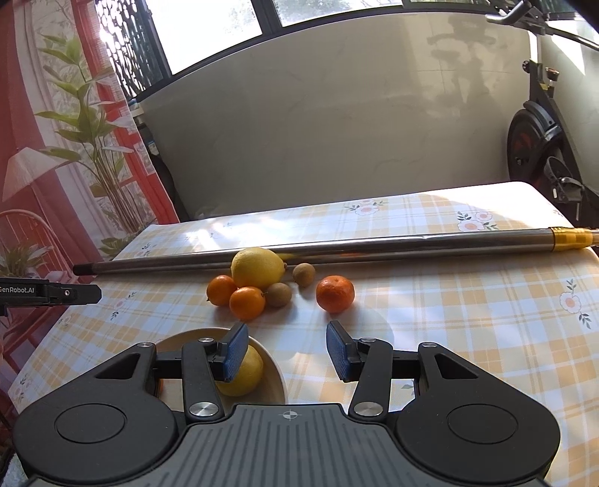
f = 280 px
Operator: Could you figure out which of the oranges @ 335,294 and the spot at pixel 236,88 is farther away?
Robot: spot at pixel 236,88
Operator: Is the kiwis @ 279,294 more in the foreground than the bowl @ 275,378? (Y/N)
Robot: N
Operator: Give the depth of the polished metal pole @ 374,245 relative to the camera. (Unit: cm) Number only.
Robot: 31.3
